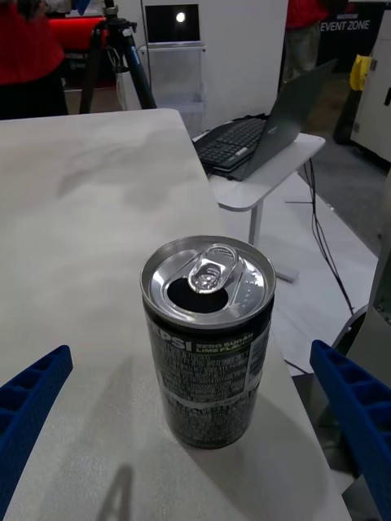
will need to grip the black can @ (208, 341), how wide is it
about 48mm
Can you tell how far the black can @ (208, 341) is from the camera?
about 110mm
